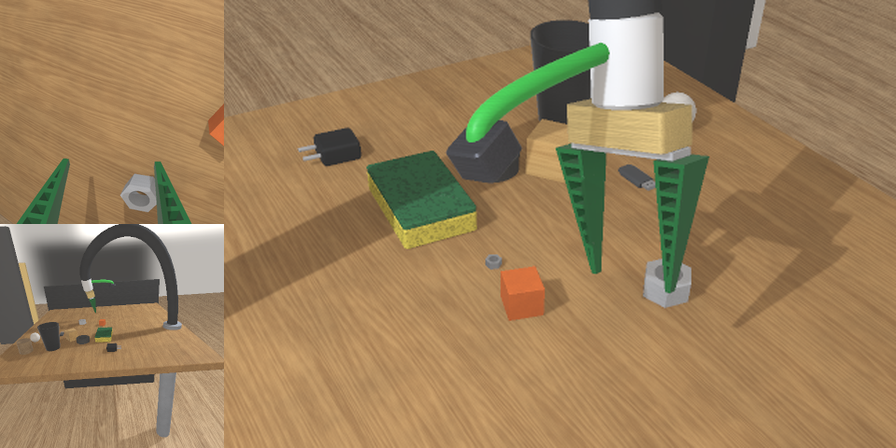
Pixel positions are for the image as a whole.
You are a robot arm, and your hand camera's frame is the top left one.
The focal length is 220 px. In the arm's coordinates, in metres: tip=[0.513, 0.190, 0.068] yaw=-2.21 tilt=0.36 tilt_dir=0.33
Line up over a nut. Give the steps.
Nut: at (138, 197)
Spot straight below the gripper: (135, 126)
Offset right in the image ≈ 0.009 m
Offset up in the image ≈ -0.091 m
Image right, in the arm's axes = (cos(yaw), sin(yaw)) = (cos(-2.21), sin(-2.21)) = (-0.597, -0.803)
Image up, in the arm's axes = (-sin(yaw), cos(yaw)) = (0.803, -0.597)
Move = offset right × image right + offset up × image up = 0.009 × (-0.597, -0.803) + (-0.091) × (0.803, -0.597) = (-0.078, 0.047) m
Goal = tip + move = (0.513, 0.190) + (-0.078, 0.047) = (0.435, 0.237) m
Length of the move = √((-0.078)² + 0.047²) = 0.091 m
Lined up already (within 0.02 m)? 0.091 ≥ 0.02, so no
